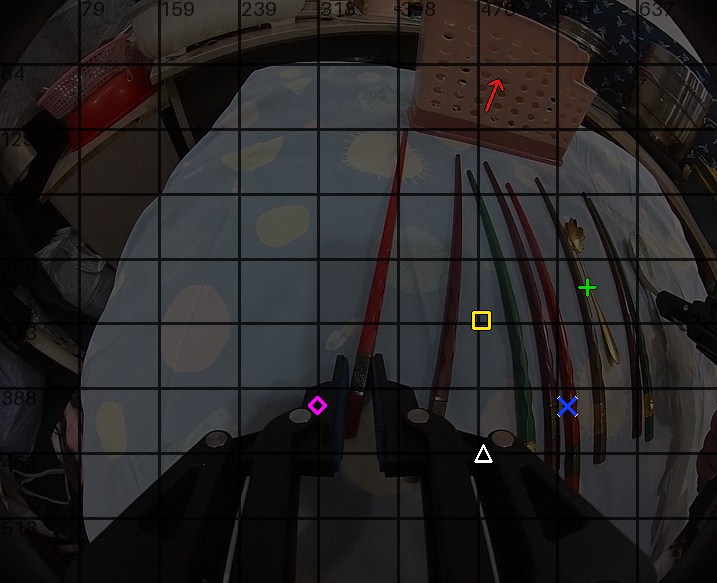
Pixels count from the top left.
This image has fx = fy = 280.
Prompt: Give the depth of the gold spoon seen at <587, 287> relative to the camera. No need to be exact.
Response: ~156 millimeters

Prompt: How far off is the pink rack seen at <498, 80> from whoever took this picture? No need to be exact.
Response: ~166 millimeters

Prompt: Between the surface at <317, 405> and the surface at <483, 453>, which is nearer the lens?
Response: The surface at <483, 453>

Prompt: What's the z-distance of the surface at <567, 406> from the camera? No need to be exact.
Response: ~114 millimeters

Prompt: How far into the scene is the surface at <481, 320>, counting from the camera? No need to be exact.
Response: ~142 millimeters

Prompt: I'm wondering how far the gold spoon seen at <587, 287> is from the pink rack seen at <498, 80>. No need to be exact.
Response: ~188 millimeters

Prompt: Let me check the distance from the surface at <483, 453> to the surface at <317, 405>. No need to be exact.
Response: ~54 millimeters

